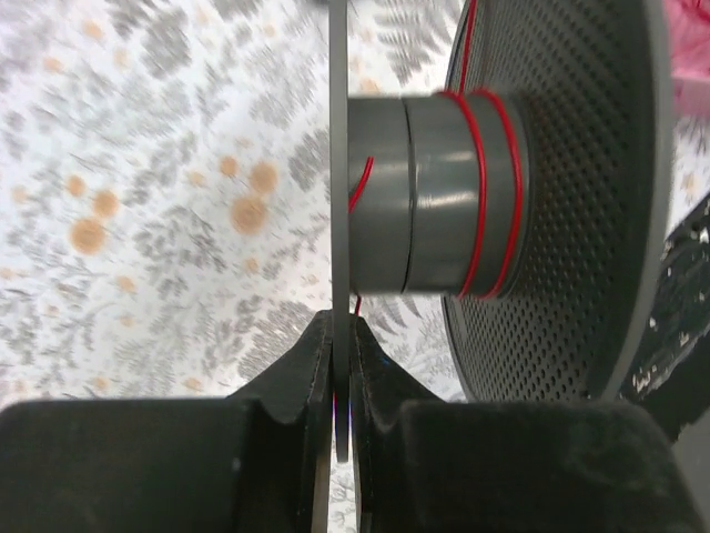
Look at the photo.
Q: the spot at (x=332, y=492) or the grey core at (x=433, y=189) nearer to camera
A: the grey core at (x=433, y=189)
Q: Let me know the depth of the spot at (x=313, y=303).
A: around 455 millimeters
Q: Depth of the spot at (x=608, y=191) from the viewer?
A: around 121 millimeters
